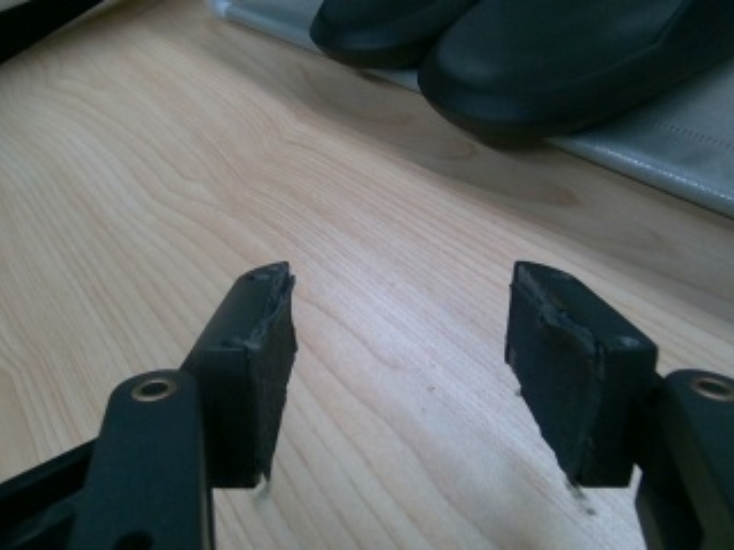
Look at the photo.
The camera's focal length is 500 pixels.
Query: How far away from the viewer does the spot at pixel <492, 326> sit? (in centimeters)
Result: I'd estimate 17.1 cm.
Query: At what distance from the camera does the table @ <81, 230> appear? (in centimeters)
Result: Approximately 26.1 cm.
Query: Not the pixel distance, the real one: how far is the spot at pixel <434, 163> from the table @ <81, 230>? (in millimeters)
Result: The distance is about 187 mm.
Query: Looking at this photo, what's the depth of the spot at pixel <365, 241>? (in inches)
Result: Around 8.1 in.
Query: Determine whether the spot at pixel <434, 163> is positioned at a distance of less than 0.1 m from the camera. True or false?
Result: false
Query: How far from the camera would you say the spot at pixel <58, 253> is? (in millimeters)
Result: 255 mm from the camera.
